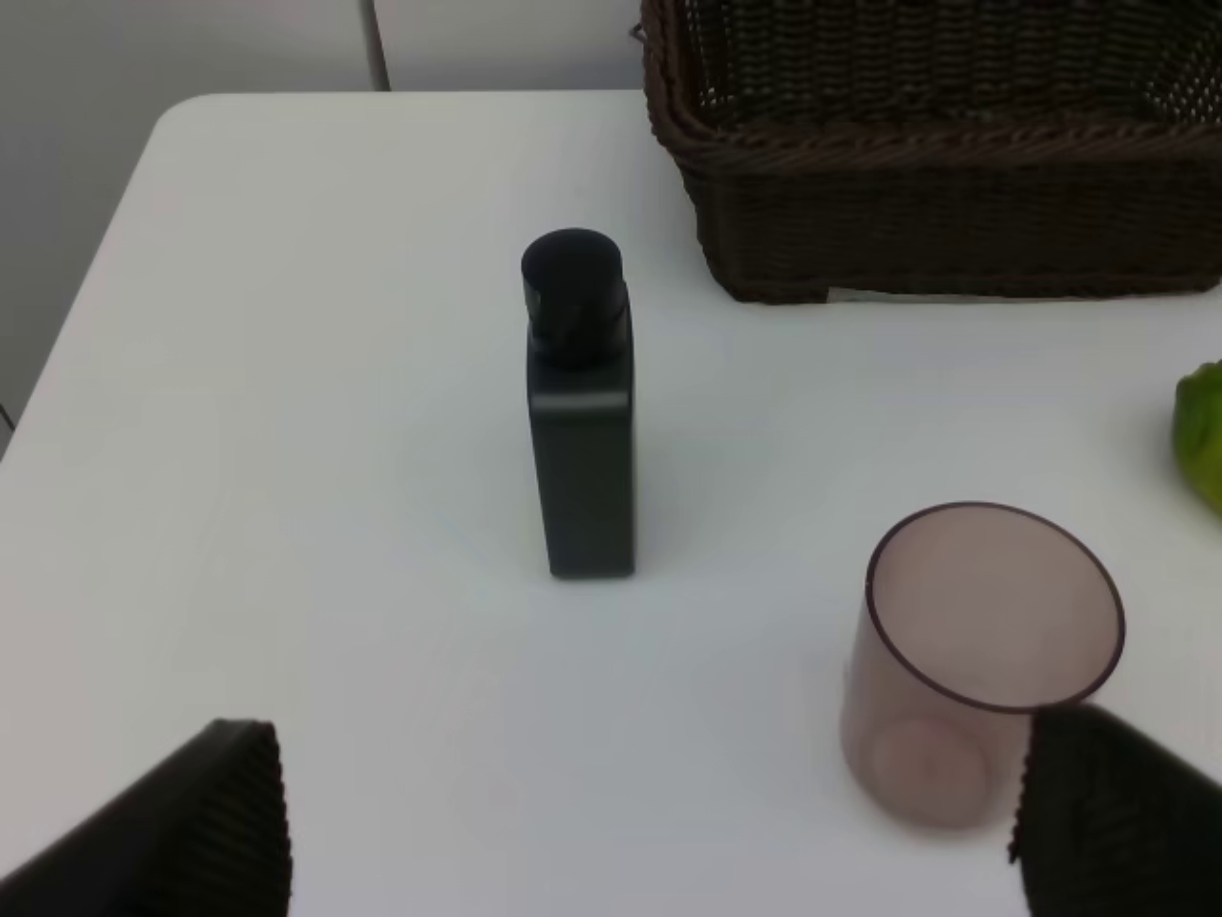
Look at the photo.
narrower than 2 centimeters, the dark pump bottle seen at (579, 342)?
Nope.
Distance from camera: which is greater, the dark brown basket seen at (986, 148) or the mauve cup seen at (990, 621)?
The dark brown basket.
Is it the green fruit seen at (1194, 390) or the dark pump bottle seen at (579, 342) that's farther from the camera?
The green fruit.
